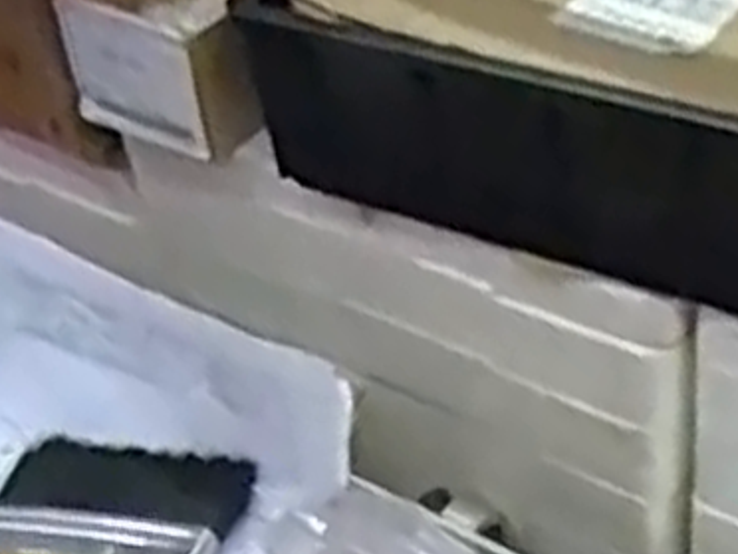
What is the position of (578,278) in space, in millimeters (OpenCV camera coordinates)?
(81, 1, 604)

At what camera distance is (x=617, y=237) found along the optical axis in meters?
0.570

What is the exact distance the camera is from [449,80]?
584 mm

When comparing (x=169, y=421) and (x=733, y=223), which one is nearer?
(x=733, y=223)

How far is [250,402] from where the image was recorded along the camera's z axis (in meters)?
0.601

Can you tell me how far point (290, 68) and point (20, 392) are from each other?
18.0cm

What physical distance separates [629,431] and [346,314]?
142 mm

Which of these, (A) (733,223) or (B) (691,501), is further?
(B) (691,501)

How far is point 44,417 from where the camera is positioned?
0.666 metres

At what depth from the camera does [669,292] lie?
577 mm

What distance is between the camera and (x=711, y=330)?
579 millimetres

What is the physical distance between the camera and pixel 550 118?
549mm

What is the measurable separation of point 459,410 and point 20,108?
0.851 ft

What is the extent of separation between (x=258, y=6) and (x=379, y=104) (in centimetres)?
5.9

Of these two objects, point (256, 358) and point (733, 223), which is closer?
point (733, 223)

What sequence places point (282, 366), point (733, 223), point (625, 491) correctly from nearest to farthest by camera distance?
point (733, 223) → point (282, 366) → point (625, 491)

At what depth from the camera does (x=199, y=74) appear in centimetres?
65.6

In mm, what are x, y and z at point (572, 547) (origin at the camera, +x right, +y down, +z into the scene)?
(90, 120, 684)

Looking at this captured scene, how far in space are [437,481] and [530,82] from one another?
235 millimetres

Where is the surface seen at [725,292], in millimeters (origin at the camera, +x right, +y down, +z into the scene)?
(126, 5, 548)

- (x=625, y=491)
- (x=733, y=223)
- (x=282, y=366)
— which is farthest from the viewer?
(x=625, y=491)

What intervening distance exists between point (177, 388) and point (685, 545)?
22.2 cm

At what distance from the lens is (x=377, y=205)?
0.648 metres
